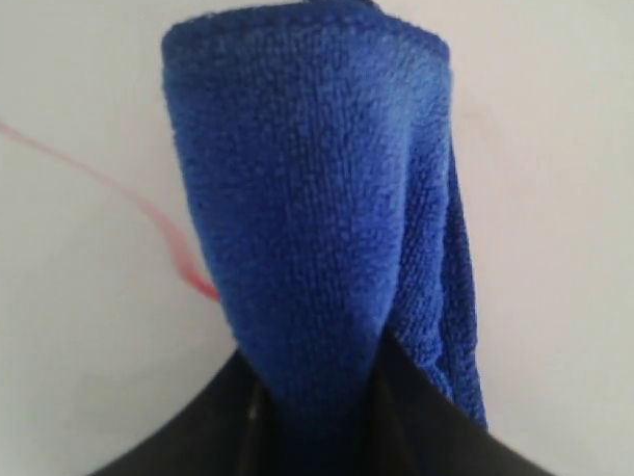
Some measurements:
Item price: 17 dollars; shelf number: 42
What depth does the camera see the surface at x=375, y=265 at in cm? Format: JSON
Answer:
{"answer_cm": 8.2}
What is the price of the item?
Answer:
17 dollars
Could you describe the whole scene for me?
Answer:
A folded, fuzzy-textured blue cloth stands out in the middle of the view against a pale, plain surface. Blurry dark shapes appear at the bottom edge, and a thin reddish streak curves across the pale background on the left.
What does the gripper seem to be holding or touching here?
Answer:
A folded blue cloth
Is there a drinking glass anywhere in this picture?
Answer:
No, there isn't one.
